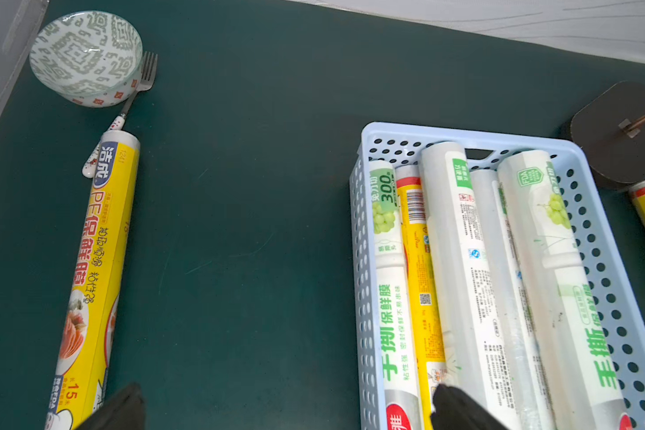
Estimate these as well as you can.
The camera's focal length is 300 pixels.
Nudging the white roll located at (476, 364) sideways with fingers on its left side in the camera's view: toward the gripper or away from the gripper?
Answer: away from the gripper
Should the operator aim the camera further right or left to push the white roll out of the frame sooner?
Answer: left
